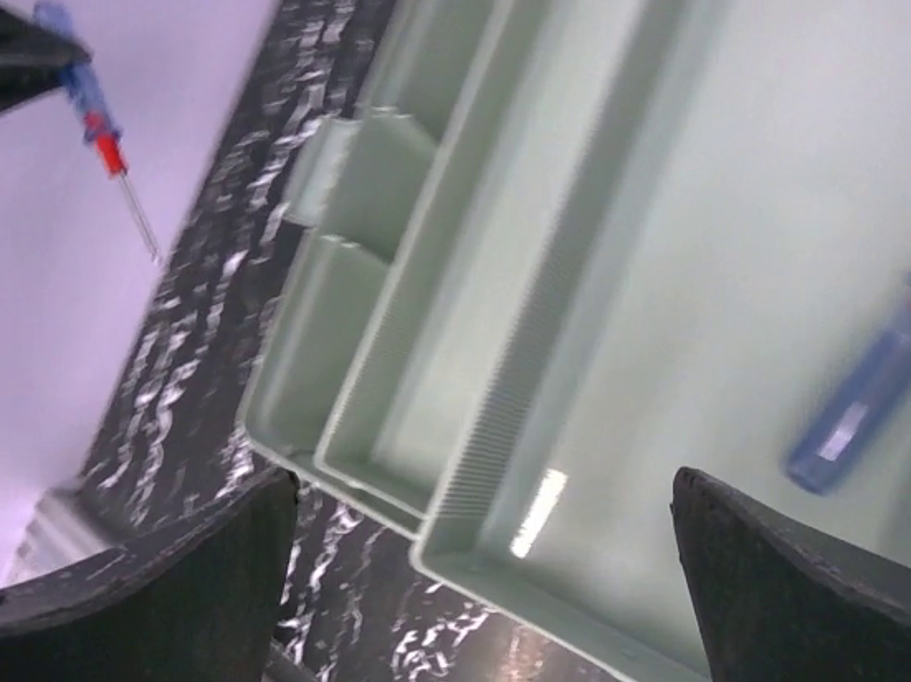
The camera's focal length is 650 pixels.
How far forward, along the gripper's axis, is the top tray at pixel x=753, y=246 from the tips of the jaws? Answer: about 0.125 metres
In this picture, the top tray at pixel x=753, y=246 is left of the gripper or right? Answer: right
